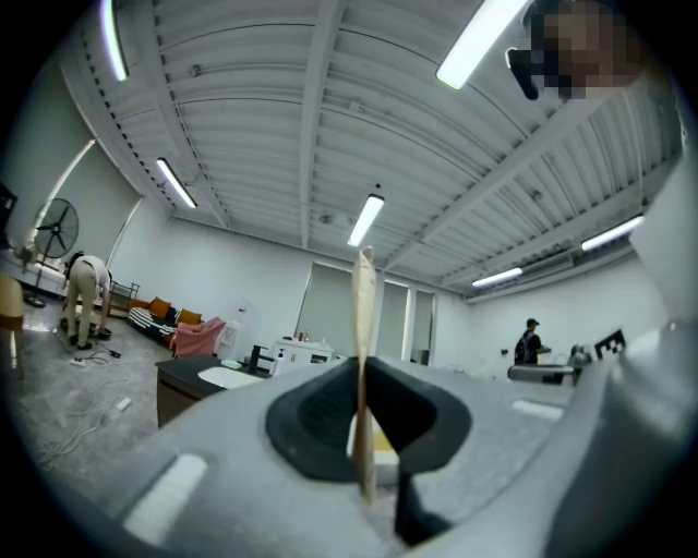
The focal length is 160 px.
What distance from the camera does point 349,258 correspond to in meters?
3.628

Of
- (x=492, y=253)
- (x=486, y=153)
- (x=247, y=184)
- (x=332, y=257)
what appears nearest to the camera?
(x=486, y=153)

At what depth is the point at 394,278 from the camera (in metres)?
4.120

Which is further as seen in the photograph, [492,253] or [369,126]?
[492,253]

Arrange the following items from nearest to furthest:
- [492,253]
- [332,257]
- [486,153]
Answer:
[486,153]
[492,253]
[332,257]

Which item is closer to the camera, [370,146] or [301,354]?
[370,146]

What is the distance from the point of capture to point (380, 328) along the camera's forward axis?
12.100 feet

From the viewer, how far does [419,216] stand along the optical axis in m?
2.267

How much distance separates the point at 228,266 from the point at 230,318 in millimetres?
1180

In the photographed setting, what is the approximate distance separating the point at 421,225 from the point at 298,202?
6.430ft

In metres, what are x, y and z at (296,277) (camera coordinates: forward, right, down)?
(3.430, -1.316, 0.007)

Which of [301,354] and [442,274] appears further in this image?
[442,274]

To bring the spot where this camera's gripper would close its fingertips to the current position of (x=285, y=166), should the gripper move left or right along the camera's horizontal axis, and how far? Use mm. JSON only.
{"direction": "left", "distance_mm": 911}

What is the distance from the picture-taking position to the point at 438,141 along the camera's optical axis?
120.6cm

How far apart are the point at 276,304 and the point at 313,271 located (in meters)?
1.066

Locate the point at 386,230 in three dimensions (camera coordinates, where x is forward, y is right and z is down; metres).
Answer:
(2.677, 0.491, -0.780)

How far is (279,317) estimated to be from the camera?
3088 mm

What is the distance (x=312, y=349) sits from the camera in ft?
8.594

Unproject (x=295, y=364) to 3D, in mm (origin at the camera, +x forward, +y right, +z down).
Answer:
(2455, -1031, 1457)

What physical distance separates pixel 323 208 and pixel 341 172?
2.033ft

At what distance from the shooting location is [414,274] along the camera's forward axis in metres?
3.986

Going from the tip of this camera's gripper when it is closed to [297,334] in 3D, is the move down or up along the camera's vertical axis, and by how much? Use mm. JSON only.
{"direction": "down", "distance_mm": 1101}

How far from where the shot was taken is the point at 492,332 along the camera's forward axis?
11.793 ft

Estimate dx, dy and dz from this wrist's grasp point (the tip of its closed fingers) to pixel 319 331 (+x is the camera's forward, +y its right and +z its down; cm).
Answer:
(317.8, -80.2, 109.1)

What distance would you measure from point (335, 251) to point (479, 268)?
3.097m

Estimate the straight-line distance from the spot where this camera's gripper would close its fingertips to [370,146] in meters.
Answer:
1.901

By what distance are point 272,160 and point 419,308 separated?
4348 millimetres
